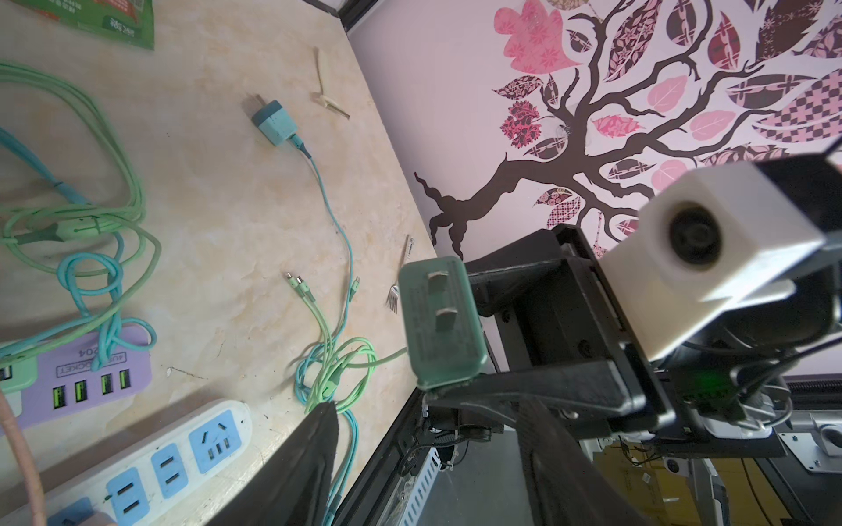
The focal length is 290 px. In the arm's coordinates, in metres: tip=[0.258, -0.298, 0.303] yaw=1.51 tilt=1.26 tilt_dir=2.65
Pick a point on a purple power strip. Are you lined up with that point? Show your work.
Purple power strip: at (80, 349)
Where the gripper would land if lowered straight down: (152, 442)
Offset right in the image ≈ -0.064 m
Offset up in the image ≈ 0.051 m
Image right, in the arm's axes = (cos(yaw), sin(yaw)) = (cos(1.51), sin(1.51)) = (0.061, 0.998)
Image up, in the arm's axes = (-sin(yaw), cos(yaw)) = (-0.998, 0.061)
Move = offset right × image right + offset up × image up = -0.064 × (0.061, 0.998) + 0.051 × (-0.998, 0.061) = (-0.055, -0.061) m
Target = tip + move = (0.258, -0.298) + (-0.055, -0.061) = (0.203, -0.359) m
Length of the move = √((-0.055)² + (-0.061)²) = 0.082 m
Lined up (within 0.02 m)? 0.082 ≥ 0.02, so no
